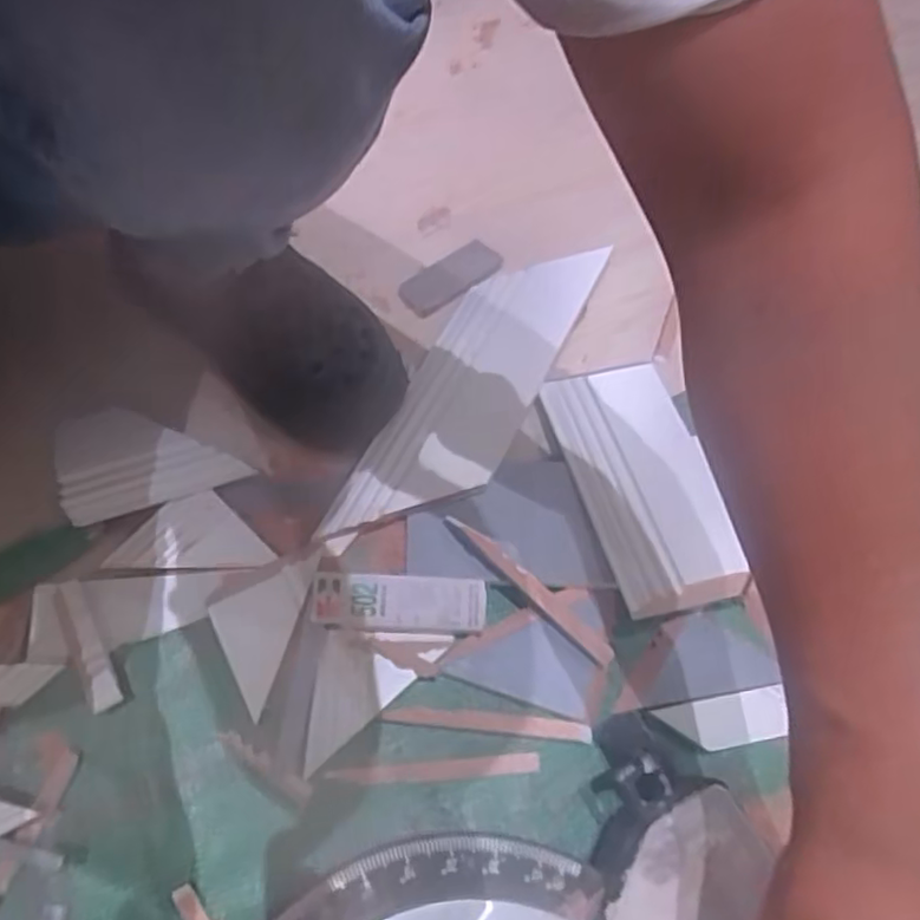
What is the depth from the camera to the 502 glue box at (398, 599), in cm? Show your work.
Opposite edges: (311, 600), (486, 608)
Actual span across the line of sight ≈ 12.6 cm
Span in pixels = √((486 - 311)² + (608 - 600)²) = 175 px
Focal length ≈ 720 px
Distance from the camera = focal length × actual span / span in pixels = 720 × 12.6 / 175 = 51.8 cm
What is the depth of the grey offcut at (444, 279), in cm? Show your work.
Opposite edges: (405, 305), (493, 250)
Actual span across the line of sight ≈ 9.6 cm
Span in pixels = √((493 - 405)² + (305 - 250)²) = 104 px
Distance from the camera = focal length × actual span / span in pixels = 720 × 9.6 / 104 = 66.5 cm
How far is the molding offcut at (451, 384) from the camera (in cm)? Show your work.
Opposite edges: (315, 536), (610, 250)
Actual span across the line of sight ≈ 33.8 cm
Span in pixels = √((610 - 315)² + (536 - 250)²) = 411 px
Distance from the camera = focal length × actual span / span in pixels = 720 × 33.8 / 411 = 59.2 cm
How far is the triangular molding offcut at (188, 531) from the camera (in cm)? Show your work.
Opposite edges: (105, 561), (276, 557)
Actual span across the line of sight ≈ 13.0 cm
Span in pixels = √((276 - 105)² + (561 - 557)²) = 171 px
Distance from the camera = focal length × actual span / span in pixels = 720 × 13.0 / 171 = 54.7 cm
